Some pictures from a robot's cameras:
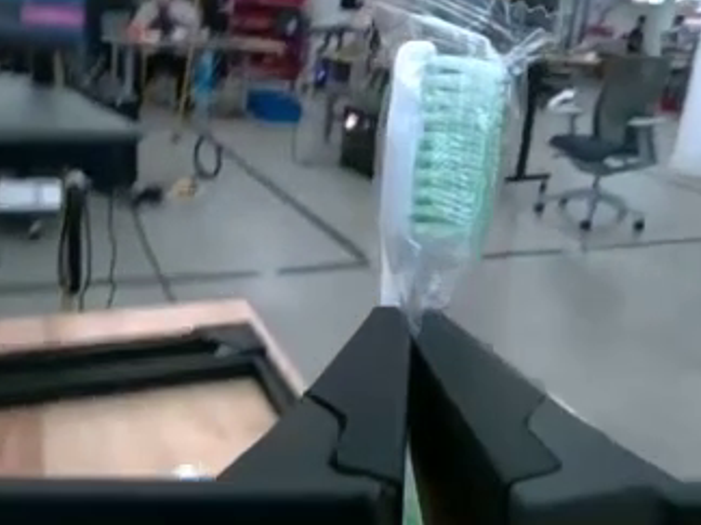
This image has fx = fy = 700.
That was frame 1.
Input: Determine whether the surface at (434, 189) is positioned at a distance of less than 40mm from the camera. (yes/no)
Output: no
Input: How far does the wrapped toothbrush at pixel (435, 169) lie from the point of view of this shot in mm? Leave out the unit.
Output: 101
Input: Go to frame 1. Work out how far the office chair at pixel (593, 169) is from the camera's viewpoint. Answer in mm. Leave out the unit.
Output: 4206
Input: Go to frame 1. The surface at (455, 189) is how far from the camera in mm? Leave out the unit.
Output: 102
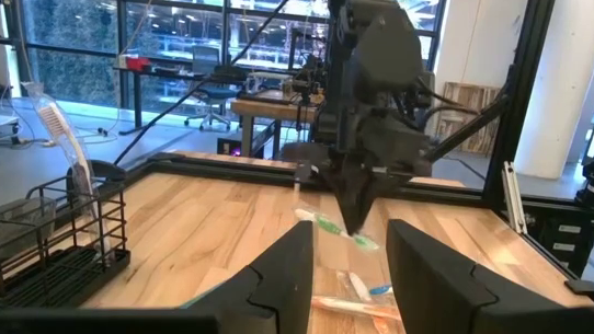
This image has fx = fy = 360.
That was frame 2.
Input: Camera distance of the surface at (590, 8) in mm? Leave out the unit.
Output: 3124
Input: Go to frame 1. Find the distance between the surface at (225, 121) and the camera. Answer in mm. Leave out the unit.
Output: 5972
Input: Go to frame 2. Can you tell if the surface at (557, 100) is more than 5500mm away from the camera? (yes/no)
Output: no
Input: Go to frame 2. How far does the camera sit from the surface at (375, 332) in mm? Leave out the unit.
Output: 357
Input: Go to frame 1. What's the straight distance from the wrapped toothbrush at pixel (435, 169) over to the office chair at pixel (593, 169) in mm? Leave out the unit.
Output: 4387
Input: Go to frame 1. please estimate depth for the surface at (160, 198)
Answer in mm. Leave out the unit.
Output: 4059
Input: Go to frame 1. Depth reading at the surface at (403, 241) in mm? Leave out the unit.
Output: 104
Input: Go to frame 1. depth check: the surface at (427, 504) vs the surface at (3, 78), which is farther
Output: surface at (3, 78)
